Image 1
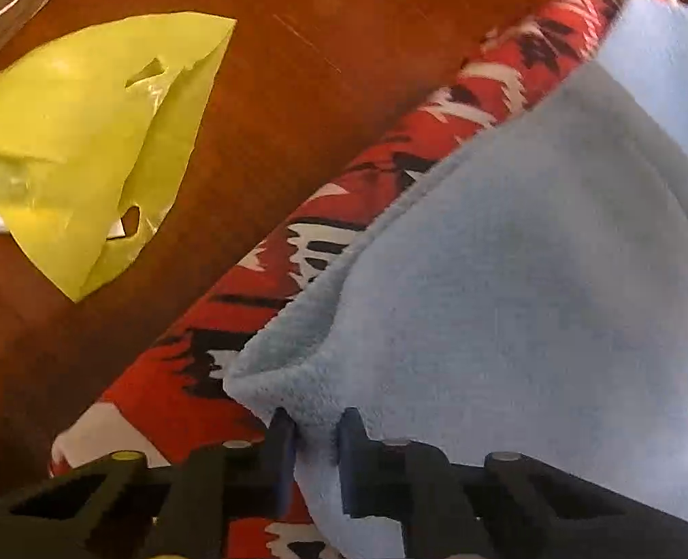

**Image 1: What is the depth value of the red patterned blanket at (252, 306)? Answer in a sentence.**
The distance between the lens and the red patterned blanket at (252, 306) is 17.6 centimeters.

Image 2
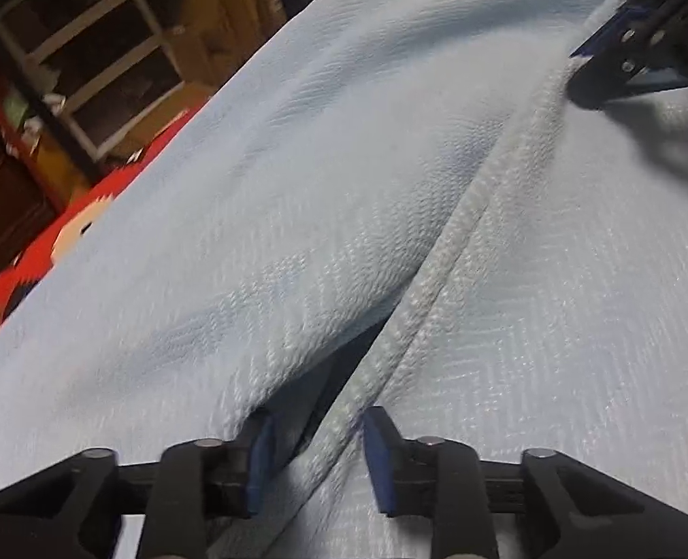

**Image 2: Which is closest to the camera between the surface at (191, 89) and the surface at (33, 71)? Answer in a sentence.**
Between the surface at (33, 71) and the surface at (191, 89), the nearer to the camera turns out to be the surface at (33, 71).

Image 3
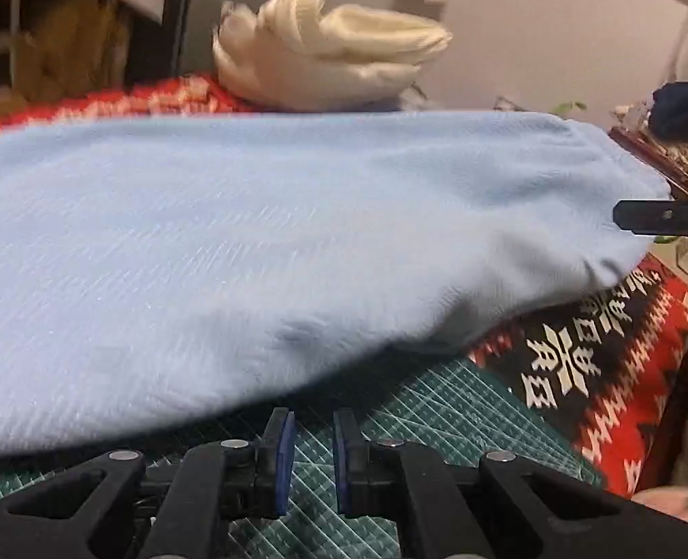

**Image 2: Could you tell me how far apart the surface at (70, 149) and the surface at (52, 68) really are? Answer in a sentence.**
The segment joining the surface at (70, 149) and the surface at (52, 68) has a length of 37.5 centimeters.

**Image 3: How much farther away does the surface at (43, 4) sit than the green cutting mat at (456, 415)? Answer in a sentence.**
Relative to the green cutting mat at (456, 415), the surface at (43, 4) is further back by 99.3 centimeters.

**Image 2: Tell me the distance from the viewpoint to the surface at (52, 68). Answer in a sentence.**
The depth at the surface at (52, 68) is 132.6 centimeters.

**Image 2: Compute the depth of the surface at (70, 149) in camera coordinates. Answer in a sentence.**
Looking through the camera, the surface at (70, 149) is about 122.9 centimeters away.

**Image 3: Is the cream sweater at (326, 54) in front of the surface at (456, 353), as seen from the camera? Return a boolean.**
False

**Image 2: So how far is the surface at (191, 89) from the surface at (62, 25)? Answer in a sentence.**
From the surface at (191, 89) to the surface at (62, 25) it is 50.5 centimeters.

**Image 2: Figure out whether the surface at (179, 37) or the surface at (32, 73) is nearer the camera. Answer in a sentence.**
Out of the surface at (32, 73) and the surface at (179, 37), closest to the camera is the surface at (32, 73).

